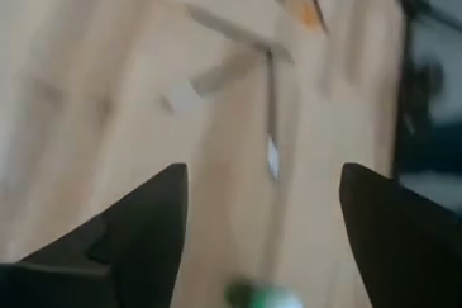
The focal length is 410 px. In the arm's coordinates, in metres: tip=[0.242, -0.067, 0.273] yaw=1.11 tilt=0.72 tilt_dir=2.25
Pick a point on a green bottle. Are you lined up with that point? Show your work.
Green bottle: at (265, 306)
Going straight down, the gripper lands at: (134, 218)
Gap right in the picture: about 0.094 m
Gap up in the picture: about -0.067 m
Picture right, in the arm's axes = (cos(yaw), sin(yaw)) = (cos(1.11), sin(1.11)) = (0.445, 0.896)
Picture up, in the arm's axes = (-sin(yaw), cos(yaw)) = (-0.896, 0.445)
Move = gap right * picture right + gap up * picture up = 0.094 * (0.445, 0.896) + (-0.067) * (-0.896, 0.445) = (0.102, 0.054) m
Goal = tip + move = (0.242, -0.067) + (0.102, 0.054) = (0.344, -0.013) m
Length of the move = sqrt(0.102^2 + 0.054^2) = 0.115 m
Lined up (within 0.02 m)? 0.115 >= 0.02, so no
